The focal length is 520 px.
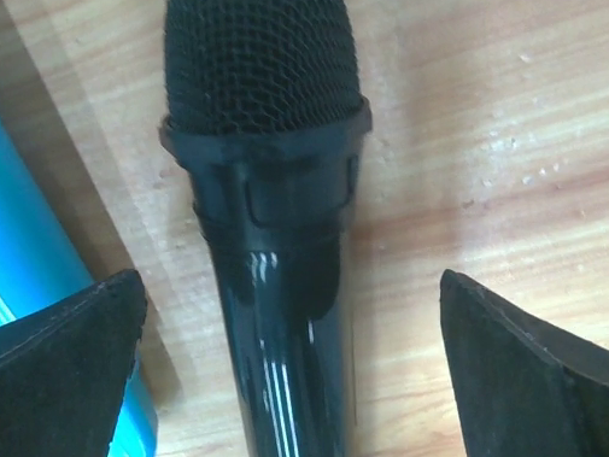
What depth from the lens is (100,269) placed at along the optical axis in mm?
172

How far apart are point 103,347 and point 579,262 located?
5.58 inches

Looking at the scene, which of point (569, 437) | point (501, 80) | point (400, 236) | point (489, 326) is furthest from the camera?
point (400, 236)

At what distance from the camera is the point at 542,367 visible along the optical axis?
8.1 cm

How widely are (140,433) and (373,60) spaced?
139 millimetres

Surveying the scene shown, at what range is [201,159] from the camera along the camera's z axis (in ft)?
0.37

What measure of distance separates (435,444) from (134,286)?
12.9cm

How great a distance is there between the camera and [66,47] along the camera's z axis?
14.4 centimetres

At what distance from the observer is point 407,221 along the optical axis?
161 mm

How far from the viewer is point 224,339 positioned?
18.1 cm

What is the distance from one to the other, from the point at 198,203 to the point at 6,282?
0.06m

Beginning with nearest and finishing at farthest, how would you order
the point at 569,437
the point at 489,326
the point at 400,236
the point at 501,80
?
1. the point at 569,437
2. the point at 489,326
3. the point at 501,80
4. the point at 400,236

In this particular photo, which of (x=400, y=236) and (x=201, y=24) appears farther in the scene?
(x=400, y=236)

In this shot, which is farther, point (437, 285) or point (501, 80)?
point (437, 285)

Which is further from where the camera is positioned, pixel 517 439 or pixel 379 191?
pixel 379 191

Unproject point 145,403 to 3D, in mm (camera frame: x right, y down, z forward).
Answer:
(-53, 58, 173)

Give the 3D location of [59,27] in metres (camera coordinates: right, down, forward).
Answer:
(-0.068, -0.056, 0.142)

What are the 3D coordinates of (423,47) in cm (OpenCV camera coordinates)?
(3.3, -4.9, 14.0)

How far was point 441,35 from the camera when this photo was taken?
0.455 feet

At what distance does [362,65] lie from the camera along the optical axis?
0.469 feet

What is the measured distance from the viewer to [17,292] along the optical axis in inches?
5.60

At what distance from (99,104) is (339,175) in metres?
0.08

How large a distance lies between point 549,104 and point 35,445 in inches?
5.82
